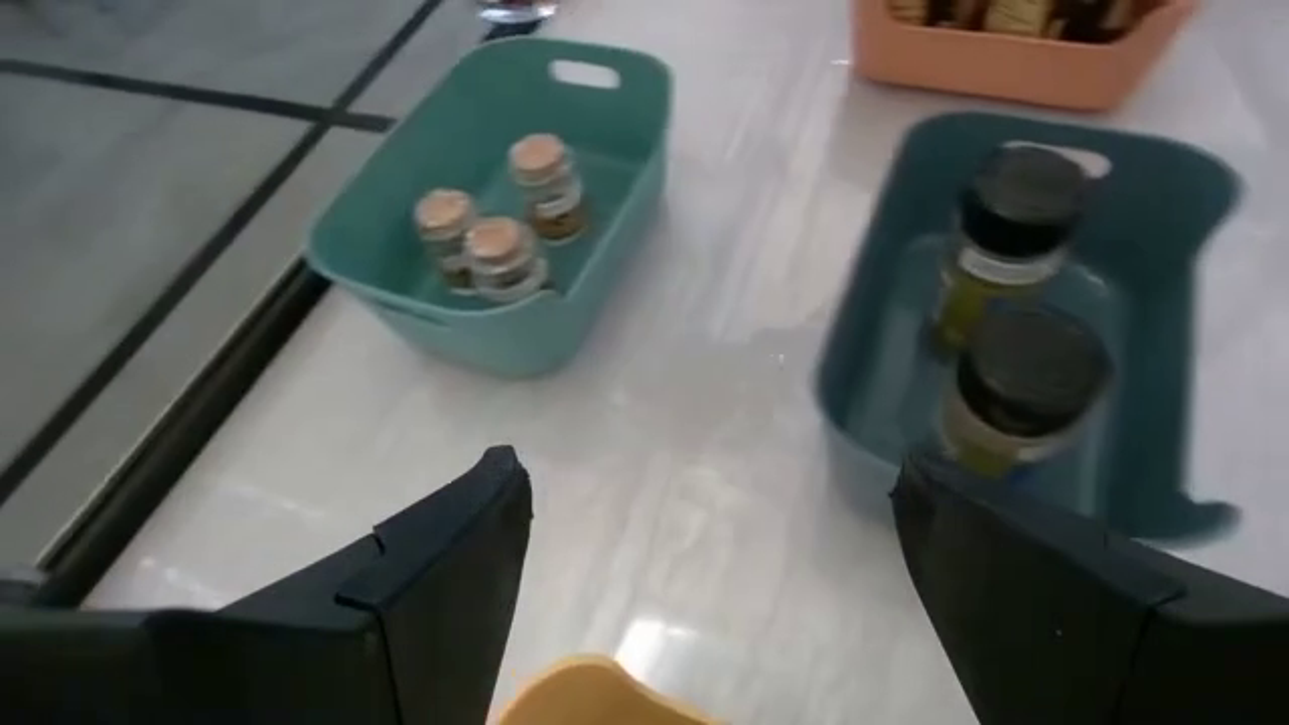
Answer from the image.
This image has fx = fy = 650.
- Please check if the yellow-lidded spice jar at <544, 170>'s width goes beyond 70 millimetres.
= no
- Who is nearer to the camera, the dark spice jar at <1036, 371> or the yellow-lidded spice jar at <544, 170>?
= dark spice jar
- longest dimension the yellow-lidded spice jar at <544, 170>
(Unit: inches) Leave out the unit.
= 2.5
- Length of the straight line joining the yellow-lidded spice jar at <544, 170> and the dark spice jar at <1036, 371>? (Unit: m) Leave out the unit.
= 0.267
